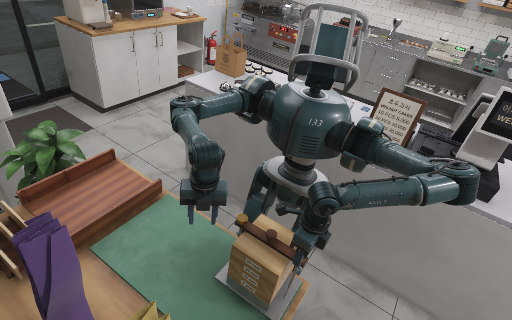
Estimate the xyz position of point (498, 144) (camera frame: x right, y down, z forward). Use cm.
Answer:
(115.1, -7.4, 138.9)

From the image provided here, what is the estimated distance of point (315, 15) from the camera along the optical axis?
15.895ft

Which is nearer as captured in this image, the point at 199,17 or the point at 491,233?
the point at 491,233

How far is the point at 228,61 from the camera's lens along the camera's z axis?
87.52 inches

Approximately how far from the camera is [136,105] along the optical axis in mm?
3413

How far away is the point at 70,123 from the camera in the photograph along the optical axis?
9.639ft

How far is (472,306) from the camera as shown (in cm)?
165.8

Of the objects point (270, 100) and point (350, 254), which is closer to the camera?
point (270, 100)

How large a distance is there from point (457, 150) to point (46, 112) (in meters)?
3.596

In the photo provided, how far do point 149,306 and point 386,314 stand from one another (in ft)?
5.720

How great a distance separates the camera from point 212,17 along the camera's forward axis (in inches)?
185.91

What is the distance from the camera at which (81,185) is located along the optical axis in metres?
1.157

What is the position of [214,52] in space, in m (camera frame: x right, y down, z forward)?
(-0.660, -1.711, 4.658)

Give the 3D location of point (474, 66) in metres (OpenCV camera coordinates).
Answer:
(2.604, -1.114, 3.487)

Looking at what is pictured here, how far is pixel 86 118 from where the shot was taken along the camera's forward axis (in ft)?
10.022

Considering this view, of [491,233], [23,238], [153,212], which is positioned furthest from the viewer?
[491,233]

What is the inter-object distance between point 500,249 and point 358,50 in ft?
4.320

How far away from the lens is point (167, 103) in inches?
139.97

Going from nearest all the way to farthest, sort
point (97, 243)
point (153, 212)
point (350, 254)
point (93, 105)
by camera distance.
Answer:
1. point (97, 243)
2. point (153, 212)
3. point (350, 254)
4. point (93, 105)

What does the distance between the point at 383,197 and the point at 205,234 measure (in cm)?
65.4

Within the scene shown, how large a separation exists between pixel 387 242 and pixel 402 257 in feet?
0.403

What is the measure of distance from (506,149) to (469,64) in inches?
114.60

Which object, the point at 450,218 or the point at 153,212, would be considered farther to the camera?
the point at 450,218
